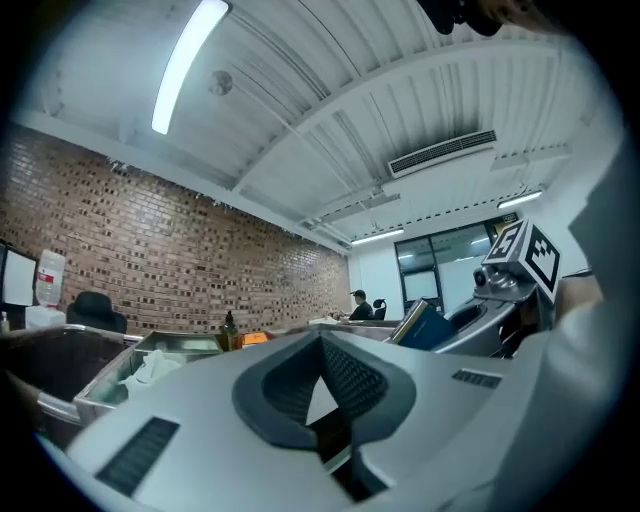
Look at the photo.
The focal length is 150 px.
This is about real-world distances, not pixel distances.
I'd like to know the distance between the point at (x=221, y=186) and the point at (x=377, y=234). I'd say 4998 millimeters.
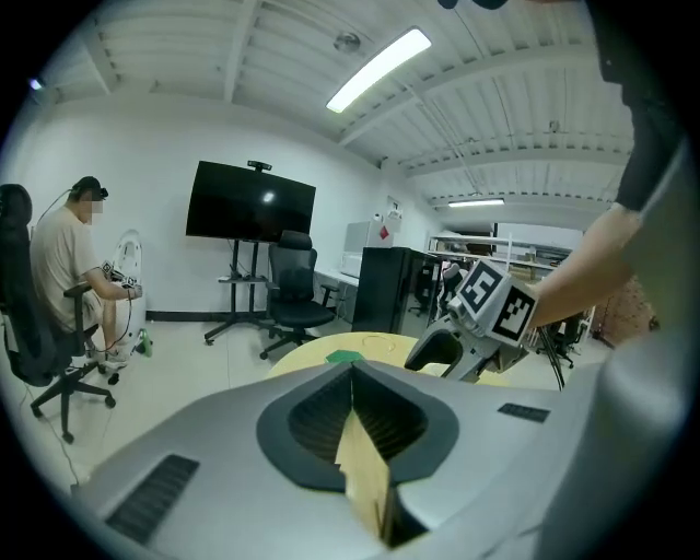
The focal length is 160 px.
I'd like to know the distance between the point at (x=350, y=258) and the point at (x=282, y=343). I'd say 1615 millimeters.
